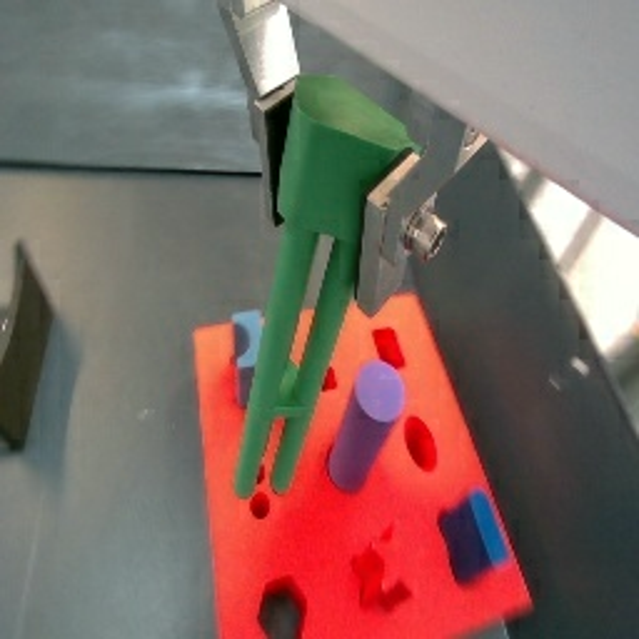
true width of the purple cylinder near (375,405) - 31 mm
the purple cylinder near (375,405) distance from viewpoint - 237 mm
